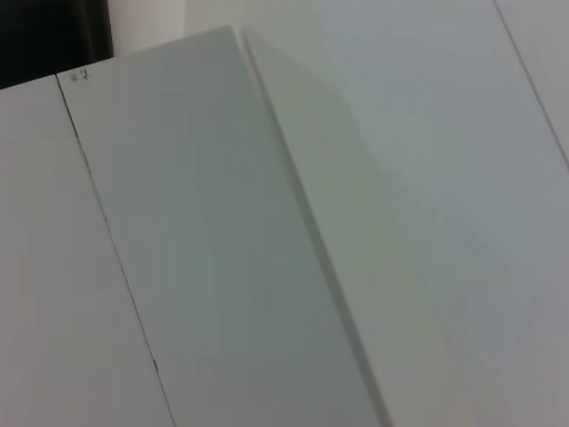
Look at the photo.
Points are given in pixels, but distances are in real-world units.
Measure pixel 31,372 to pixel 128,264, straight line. 10.2 inches or so.
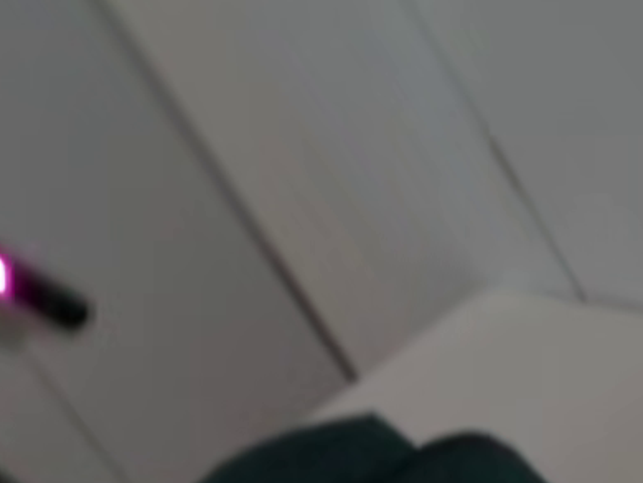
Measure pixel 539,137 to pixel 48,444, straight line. 43.6 inches or so.
